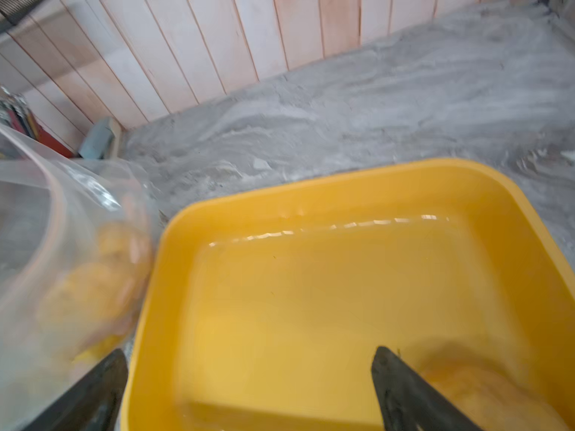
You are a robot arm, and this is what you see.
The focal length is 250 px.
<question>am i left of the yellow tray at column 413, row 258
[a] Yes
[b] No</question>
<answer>a</answer>
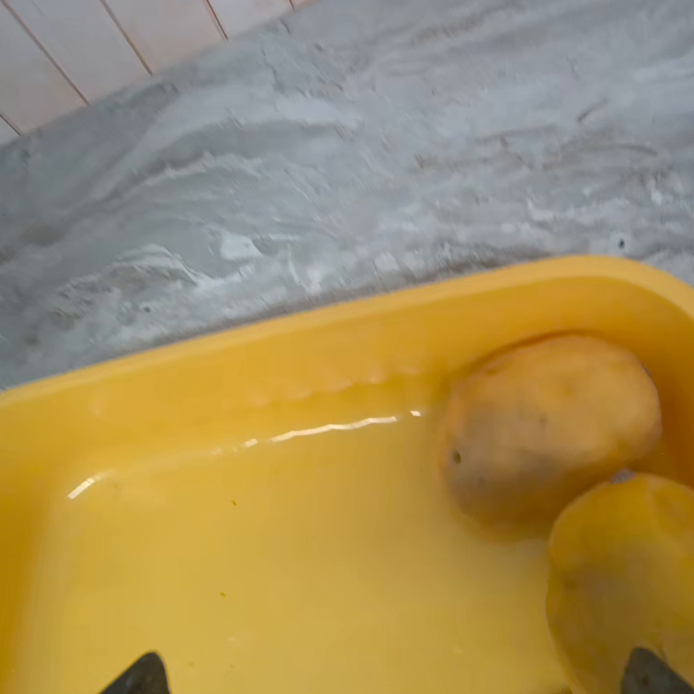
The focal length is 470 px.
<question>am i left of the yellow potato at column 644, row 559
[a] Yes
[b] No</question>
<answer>a</answer>
